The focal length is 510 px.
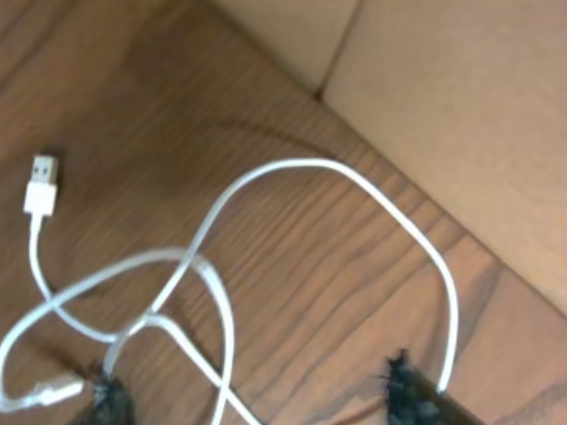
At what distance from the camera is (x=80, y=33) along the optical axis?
0.799 ft

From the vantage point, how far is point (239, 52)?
9.82 inches

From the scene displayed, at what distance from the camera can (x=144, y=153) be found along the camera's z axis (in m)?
0.235

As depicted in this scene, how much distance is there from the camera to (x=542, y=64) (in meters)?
0.144

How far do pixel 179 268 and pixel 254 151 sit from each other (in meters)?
0.065

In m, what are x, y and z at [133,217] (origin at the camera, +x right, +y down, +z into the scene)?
(-0.070, 0.002, 0.230)

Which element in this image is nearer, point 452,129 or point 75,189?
point 452,129

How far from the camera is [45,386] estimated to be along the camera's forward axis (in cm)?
21.2

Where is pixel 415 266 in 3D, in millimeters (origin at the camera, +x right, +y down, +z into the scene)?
(61, 26, 238)

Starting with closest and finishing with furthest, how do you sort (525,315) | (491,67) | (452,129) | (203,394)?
(491,67), (452,129), (203,394), (525,315)

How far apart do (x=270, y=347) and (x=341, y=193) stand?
0.079 metres

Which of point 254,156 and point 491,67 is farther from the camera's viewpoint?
point 254,156

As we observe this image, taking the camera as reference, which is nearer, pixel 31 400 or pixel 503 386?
pixel 31 400

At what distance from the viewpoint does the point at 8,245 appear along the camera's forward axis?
0.727ft

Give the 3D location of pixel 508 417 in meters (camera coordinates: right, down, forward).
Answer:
(0.101, 0.093, 0.229)

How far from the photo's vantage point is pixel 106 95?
0.239 m

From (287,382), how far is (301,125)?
0.393ft

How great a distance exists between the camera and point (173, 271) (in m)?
0.227

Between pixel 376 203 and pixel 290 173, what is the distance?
0.043 meters

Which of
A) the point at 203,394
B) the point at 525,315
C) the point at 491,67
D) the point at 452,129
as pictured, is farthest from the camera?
the point at 525,315

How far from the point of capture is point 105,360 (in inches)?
8.55

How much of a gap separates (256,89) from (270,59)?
0.056 feet

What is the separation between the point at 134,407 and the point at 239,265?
150mm
